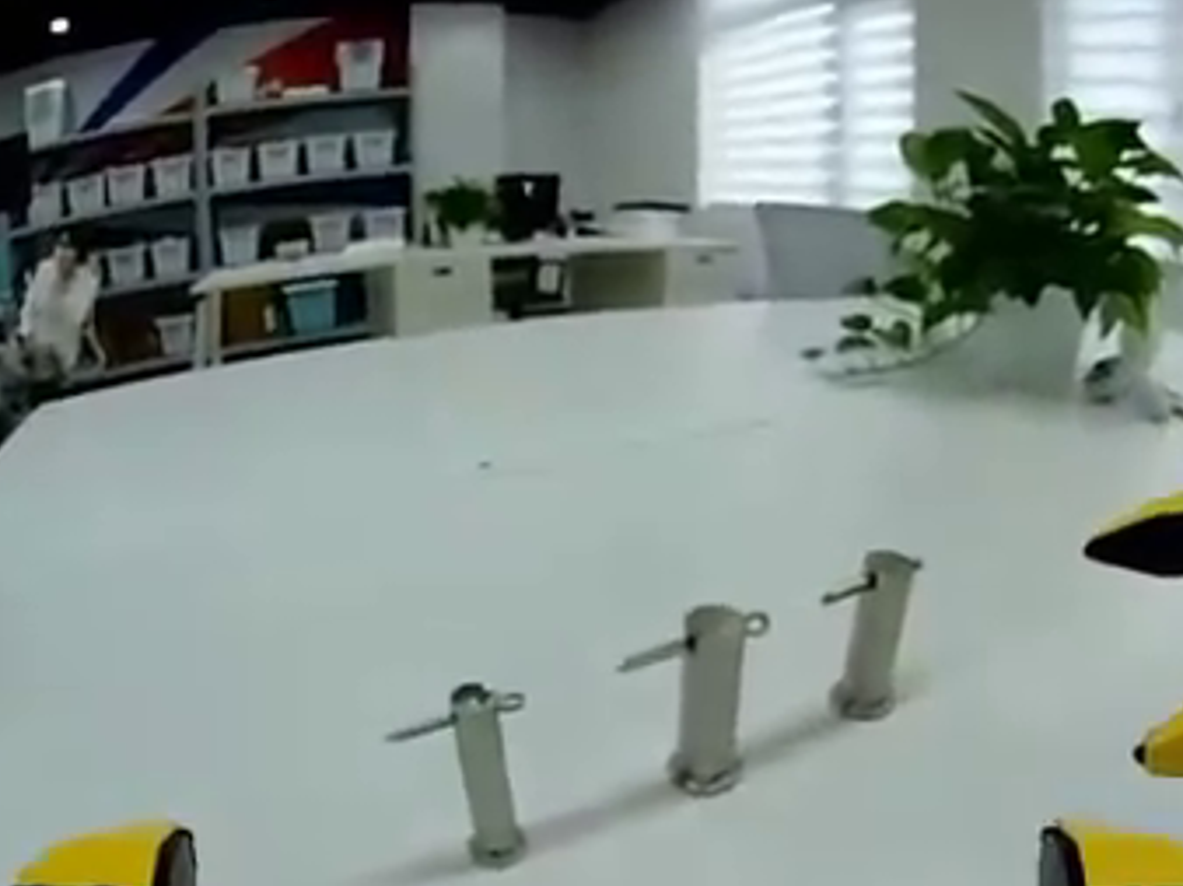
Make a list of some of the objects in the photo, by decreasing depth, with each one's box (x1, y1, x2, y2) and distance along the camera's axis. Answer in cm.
1. white storage bin: [350, 130, 396, 172]; 463.0 cm
2. white storage bin: [336, 39, 385, 95]; 438.8 cm
3. white storage bin: [256, 140, 301, 182]; 433.6 cm
4. white storage bin: [150, 235, 192, 280]; 425.3 cm
5. white storage bin: [102, 242, 147, 287]; 413.9 cm
6. white storage bin: [150, 154, 192, 200]; 406.1 cm
7. white storage bin: [105, 165, 150, 207]; 394.4 cm
8. green potted plant: [427, 179, 500, 245]; 329.0 cm
9. white desk: [196, 235, 738, 368]; 279.8 cm

